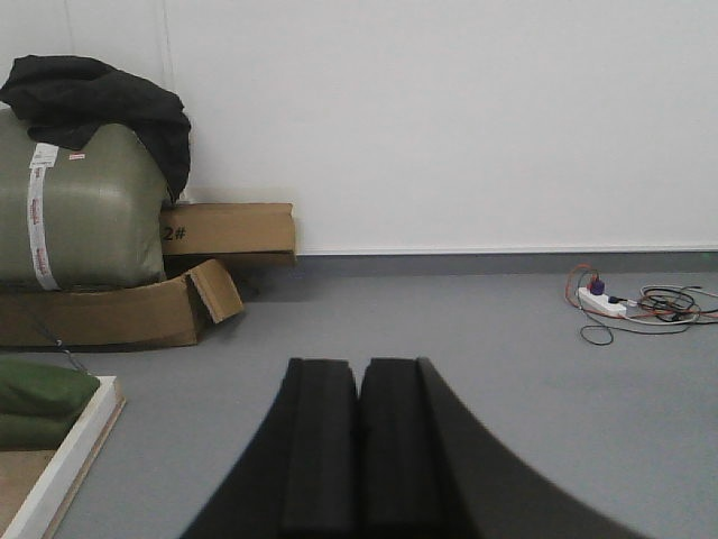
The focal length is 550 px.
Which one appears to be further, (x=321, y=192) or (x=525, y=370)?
(x=321, y=192)

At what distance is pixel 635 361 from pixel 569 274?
669 mm

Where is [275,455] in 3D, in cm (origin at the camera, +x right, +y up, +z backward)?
(-1.3, -3.3, -9.0)

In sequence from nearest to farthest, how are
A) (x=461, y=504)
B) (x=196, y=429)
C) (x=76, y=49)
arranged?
(x=461, y=504) → (x=196, y=429) → (x=76, y=49)

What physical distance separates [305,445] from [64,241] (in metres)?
1.835

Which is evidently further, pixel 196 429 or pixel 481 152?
pixel 481 152

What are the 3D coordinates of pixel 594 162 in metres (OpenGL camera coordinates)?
(0.951, 0.357, -2.276)

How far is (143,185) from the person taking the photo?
1859 mm

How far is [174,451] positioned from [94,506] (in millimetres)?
216

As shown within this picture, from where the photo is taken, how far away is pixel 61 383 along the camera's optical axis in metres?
1.410

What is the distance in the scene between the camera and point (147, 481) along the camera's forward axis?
132.5 cm

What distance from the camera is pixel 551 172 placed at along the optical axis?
2.288m

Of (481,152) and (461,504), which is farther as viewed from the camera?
(481,152)

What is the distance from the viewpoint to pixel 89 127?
1.864 metres

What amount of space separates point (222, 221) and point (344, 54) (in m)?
0.771

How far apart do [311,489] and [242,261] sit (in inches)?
80.06

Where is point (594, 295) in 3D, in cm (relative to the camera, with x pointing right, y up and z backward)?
(92.0, -17.8, -219.8)

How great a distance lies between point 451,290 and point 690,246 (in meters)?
1.080

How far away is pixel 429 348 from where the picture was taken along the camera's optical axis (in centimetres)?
188.4

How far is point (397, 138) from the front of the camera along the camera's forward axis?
2213mm

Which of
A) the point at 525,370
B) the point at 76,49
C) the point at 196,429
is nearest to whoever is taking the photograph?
the point at 196,429

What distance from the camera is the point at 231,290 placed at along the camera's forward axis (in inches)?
80.56

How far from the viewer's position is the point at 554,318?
208.0 cm
